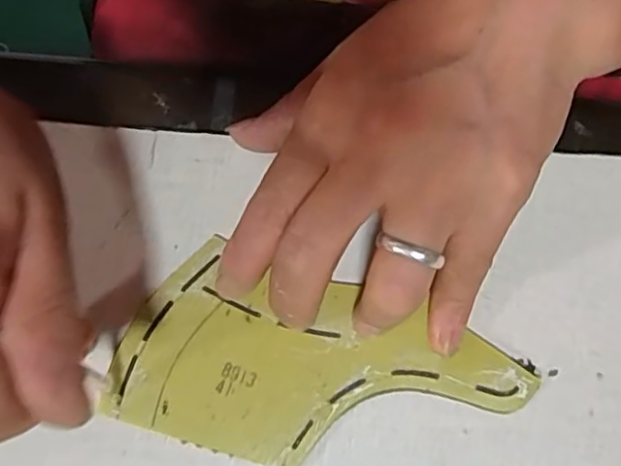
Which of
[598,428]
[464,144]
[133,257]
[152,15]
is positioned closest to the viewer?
[464,144]

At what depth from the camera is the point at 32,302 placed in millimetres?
169

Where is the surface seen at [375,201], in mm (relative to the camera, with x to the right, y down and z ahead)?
(21, -10, 190)

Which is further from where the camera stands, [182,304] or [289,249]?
[182,304]

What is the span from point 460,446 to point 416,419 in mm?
18

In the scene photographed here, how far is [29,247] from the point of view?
0.564ft

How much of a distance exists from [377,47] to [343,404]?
0.127 meters

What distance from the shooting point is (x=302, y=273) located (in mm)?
191

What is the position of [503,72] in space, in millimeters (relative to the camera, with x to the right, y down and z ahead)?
(62, -52, 190)

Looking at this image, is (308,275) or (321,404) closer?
(308,275)

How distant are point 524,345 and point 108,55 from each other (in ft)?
0.918

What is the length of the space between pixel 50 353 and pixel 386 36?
0.134 metres

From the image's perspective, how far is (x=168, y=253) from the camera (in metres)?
0.250

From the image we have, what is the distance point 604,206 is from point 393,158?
105mm

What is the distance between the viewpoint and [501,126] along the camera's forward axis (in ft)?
0.607

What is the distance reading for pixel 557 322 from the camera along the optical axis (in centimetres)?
23.2

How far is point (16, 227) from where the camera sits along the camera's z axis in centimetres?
16.8

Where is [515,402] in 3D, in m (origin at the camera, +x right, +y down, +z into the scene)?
(0.076, 0.061, 0.225)

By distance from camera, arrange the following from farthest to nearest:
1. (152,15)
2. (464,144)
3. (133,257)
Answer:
1. (152,15)
2. (133,257)
3. (464,144)

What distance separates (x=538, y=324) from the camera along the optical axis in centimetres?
23.3

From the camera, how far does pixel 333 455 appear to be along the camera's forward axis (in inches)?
9.05

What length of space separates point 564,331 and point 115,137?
0.194 metres

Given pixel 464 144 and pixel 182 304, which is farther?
pixel 182 304
